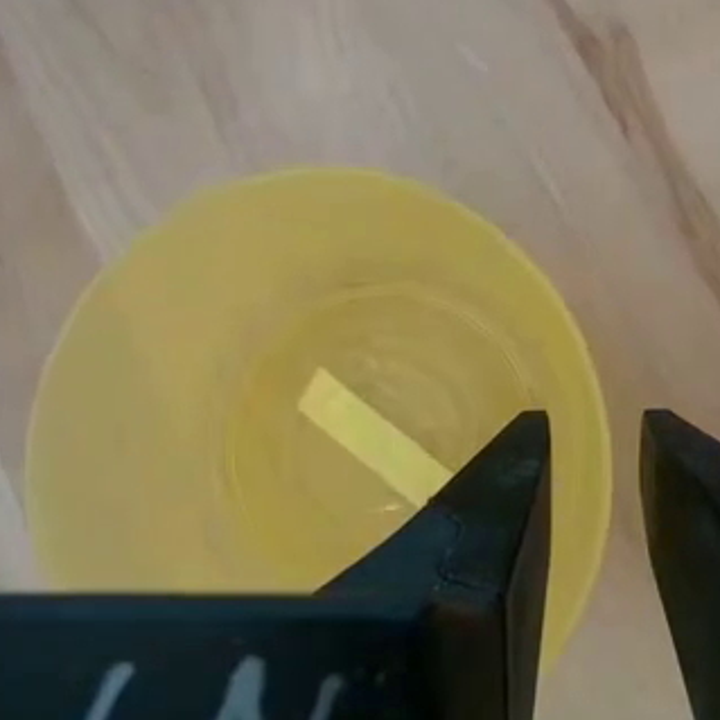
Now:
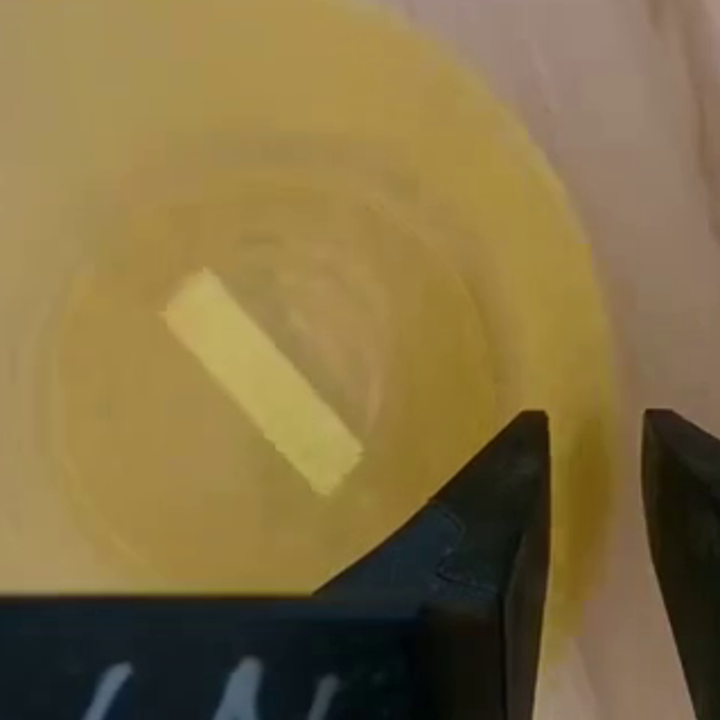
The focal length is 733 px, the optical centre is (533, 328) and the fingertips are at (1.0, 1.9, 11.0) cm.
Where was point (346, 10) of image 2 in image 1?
[403, 187]
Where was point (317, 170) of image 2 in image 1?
[399, 295]
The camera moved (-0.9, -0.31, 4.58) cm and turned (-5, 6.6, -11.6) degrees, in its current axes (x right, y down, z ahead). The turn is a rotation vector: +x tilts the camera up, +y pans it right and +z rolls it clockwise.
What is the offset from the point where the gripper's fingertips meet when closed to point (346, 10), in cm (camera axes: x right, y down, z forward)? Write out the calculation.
Match in image 1: (403, 187)
Lens distortion: small
With the camera's turn undone = (403, 187) rotated by (5, -6.6, 11.6) degrees = (350, 82)
Shift in y = 82 − 10 = 72 px
Pixels from centre = 82 − 328 = -246 px
Depth = (focal length × move down − pixels from centre × move ahead) / shift = (733 × (-0.31) − (-246) × 4.58) / 72 = (-227.23 − (-1126.68)) / 72 = 899.45 / 72 = 12.5 cm
Right of the camera = (x − centre x) × depth / focal length = (346 − 533) × 12.5 / 733 = -3.2 cm
Down from the camera = (y − centre y) × depth / focal length = (10 − 328) × 12.5 / 733 = -5.4 cm
From the fingertips = (right, down, depth) − fingertips = (-3.2, -5.4, 12.5) − (1.0, 1.9, 11.0) = (-4.2, -7.3, 1.5) cm
Would closing now pinch that exact spot? no
